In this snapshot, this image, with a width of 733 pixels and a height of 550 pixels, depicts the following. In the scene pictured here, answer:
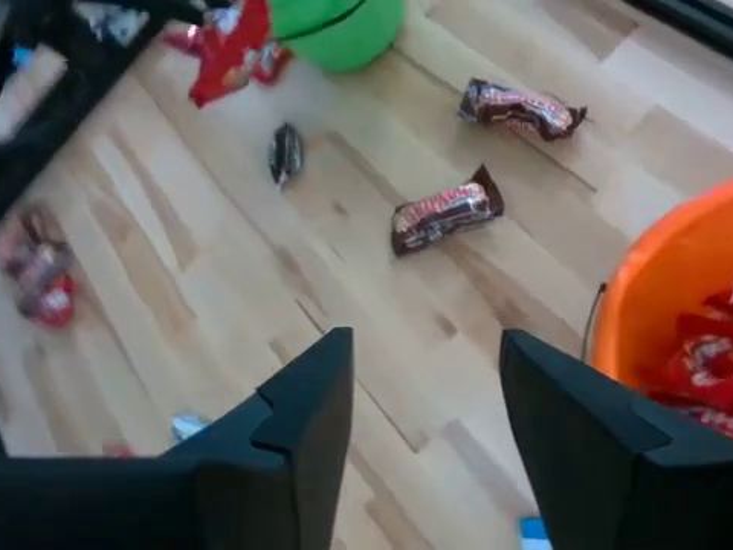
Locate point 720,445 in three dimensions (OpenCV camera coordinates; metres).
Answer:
(0.044, 0.021, 0.059)

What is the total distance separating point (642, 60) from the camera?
35.8 cm

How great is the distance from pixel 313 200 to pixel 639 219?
26.9 cm

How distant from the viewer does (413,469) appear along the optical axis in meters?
0.365

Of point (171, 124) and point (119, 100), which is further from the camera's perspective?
point (119, 100)

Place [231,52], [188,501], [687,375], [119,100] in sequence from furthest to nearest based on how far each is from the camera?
[119,100] > [687,375] > [231,52] > [188,501]

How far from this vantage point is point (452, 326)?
1.236 ft

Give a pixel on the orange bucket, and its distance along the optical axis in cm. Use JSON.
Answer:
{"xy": [671, 275], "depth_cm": 24.2}

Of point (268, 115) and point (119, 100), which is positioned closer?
point (268, 115)

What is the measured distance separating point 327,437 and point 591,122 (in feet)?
1.197

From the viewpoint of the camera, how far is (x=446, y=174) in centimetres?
40.6

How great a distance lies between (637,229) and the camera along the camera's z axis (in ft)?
1.098

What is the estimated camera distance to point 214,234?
50.0cm

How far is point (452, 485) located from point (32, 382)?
0.479 m

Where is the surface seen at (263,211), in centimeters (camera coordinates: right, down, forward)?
(-9.7, -6.0, 48.0)

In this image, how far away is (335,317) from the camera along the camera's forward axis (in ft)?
1.383

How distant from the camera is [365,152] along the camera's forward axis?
0.445m

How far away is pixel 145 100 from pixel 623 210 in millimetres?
531
